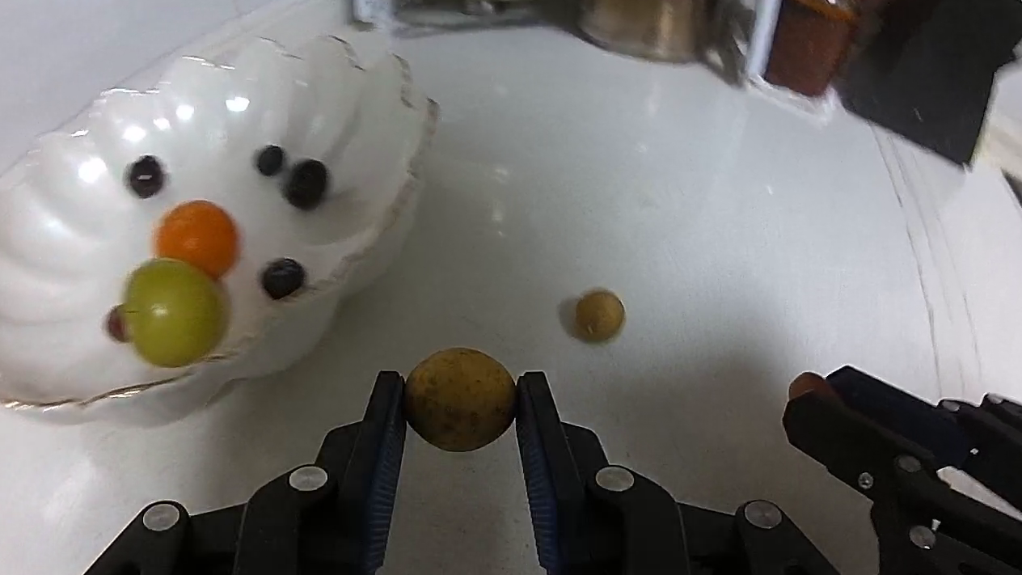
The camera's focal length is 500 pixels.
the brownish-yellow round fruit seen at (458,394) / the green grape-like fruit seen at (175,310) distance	5.3 in
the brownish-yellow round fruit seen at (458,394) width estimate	1.0 in
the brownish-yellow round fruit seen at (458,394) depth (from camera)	4.4 in
